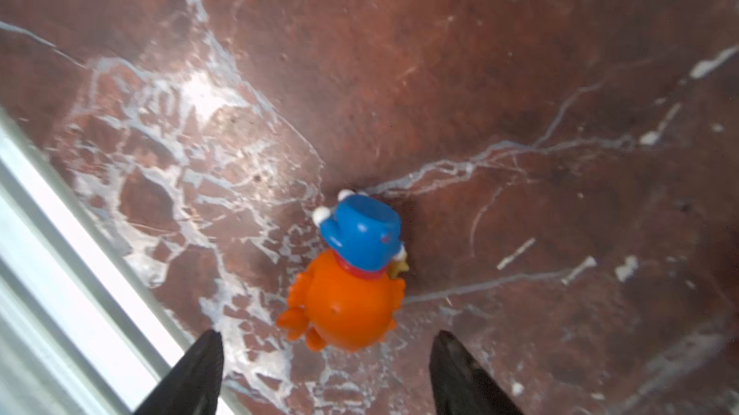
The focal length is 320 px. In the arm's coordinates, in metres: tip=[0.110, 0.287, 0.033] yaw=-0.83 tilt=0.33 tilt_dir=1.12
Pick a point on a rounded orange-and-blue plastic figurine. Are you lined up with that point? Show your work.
Rounded orange-and-blue plastic figurine: at (345, 299)
Where the gripper would land: (320, 338)
Gap right in the picture ≈ 0.008 m
Gap up in the picture ≈ 0.013 m
Picture right, in the arm's axes = (cos(yaw), sin(yaw)) = (cos(-0.83), sin(-0.83)) = (0.675, -0.738)
Picture up, in the arm's axes = (-sin(yaw), cos(yaw)) = (0.738, 0.675)
Move = gap right · picture right + gap up · picture up = 0.008 · (0.675, -0.738) + 0.013 · (0.738, 0.675) = (0.015, 0.003) m
Goal = tip + move = (0.110, 0.287) + (0.015, 0.003) = (0.125, 0.290) m
Length of the move = √(0.015² + 0.003²) = 0.015 m
Lined up (within 0.02 m)? 0.015 < 0.02, so yes
